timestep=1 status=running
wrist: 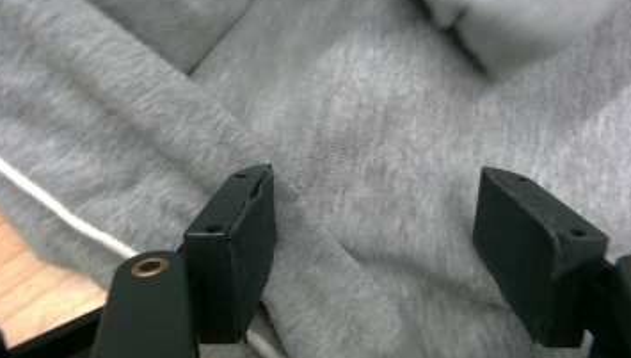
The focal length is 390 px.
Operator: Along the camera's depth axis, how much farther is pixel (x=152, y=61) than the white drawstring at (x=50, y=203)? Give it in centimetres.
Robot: It's 2.3 cm deeper.
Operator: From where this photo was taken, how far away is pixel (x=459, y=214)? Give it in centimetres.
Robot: 9.8 cm from the camera.
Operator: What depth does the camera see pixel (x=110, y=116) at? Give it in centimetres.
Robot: Estimated at 12.0 cm.
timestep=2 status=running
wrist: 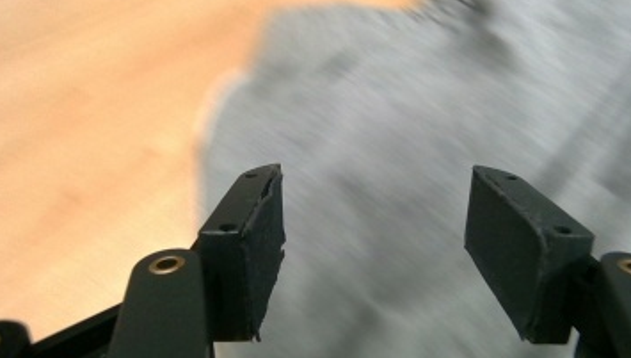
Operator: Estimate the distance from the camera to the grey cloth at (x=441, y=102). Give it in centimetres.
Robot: Maybe 19.7 cm.
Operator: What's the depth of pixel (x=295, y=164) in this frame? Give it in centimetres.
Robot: Maybe 18.5 cm.
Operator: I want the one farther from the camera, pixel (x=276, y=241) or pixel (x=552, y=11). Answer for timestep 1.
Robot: The more distant is pixel (x=552, y=11).
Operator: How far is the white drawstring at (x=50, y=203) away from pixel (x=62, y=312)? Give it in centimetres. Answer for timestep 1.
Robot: ~3.1 cm
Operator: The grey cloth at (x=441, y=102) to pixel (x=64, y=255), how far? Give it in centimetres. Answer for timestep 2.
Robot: I'd say 19.5 cm.
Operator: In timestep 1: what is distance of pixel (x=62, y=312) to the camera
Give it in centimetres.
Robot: Roughly 10.7 cm.
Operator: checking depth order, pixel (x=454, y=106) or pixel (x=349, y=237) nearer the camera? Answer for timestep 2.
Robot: Pretty sure it's pixel (x=349, y=237).
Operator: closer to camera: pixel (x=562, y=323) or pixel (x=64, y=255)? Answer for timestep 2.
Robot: Closer: pixel (x=562, y=323)
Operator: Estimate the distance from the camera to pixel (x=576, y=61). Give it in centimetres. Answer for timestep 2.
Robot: Somewhere near 20.5 cm.
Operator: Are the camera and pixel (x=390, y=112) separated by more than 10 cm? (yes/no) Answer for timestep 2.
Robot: Yes.
